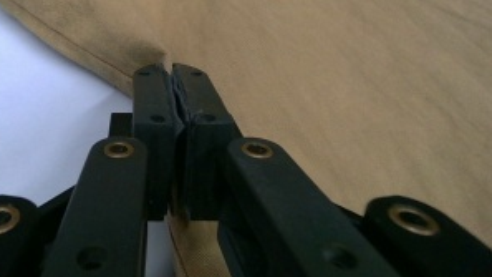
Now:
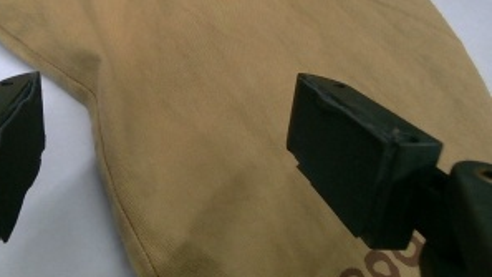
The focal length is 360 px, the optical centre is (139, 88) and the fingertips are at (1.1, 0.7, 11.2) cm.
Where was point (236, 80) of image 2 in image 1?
[289, 94]
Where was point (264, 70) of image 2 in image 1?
[321, 83]
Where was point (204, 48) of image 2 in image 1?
[254, 55]
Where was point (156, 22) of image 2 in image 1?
[201, 21]
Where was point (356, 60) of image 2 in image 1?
[434, 80]
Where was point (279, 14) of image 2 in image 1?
[338, 21]
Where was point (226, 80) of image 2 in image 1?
[280, 94]
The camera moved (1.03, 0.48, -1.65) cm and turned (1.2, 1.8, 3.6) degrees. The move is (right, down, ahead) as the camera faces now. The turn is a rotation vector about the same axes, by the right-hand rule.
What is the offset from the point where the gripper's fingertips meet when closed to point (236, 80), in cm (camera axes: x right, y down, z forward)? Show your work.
Same point in image 1: (289, 94)
Lens distortion: small
Without the rotation = (289, 94) rotated by (-1.2, -1.8, -3.6) degrees = (276, 92)
Shift in x = 276 - 236 = 40 px
Pixels from centre = 276 - 139 = 137 px
Depth = (focal length · move right - pixels from centre · move ahead) / shift = (360 · 1.03 - 137 · (-1.65)) / 40 = (370.8 - (-226.05)) / 40 = 596.85 / 40 = 14.9 cm
Right of the camera = (x - centre x) · depth / focal length = (236 - 139) · 14.9 / 360 = 4.0 cm
Down from the camera = (y - centre y) · depth / focal length = (80 - 88) · 14.9 / 360 = -0.3 cm
Offset = (right, down, depth) - fingertips = (4.0, -0.3, 14.9) - (1.1, 0.7, 11.2) = (2.9, -1.0, 3.7) cm
Is that point where the fingertips would close? no
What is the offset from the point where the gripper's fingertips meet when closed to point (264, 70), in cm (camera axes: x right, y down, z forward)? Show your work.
Same point in image 1: (321, 83)
Lens distortion: small
Without the rotation = (321, 83) rotated by (-1.2, -1.8, -3.6) degrees = (307, 80)
Shift in x = 307 - 264 = 43 px
Pixels from centre = 307 - 139 = 168 px
Depth = (focal length · move right - pixels from centre · move ahead) / shift = (360 · 1.03 - 168 · (-1.65)) / 43 = (370.8 - (-277.2)) / 43 = 648 / 43 = 15.1 cm
Right of the camera = (x - centre x) · depth / focal length = (264 - 139) · 15.1 / 360 = 5.2 cm
Down from the camera = (y - centre y) · depth / focal length = (70 - 88) · 15.1 / 360 = -0.8 cm
Offset = (right, down, depth) - fingertips = (5.2, -0.8, 15.1) - (1.1, 0.7, 11.2) = (4.1, -1.5, 3.9) cm
Is that point where the fingertips would close? no
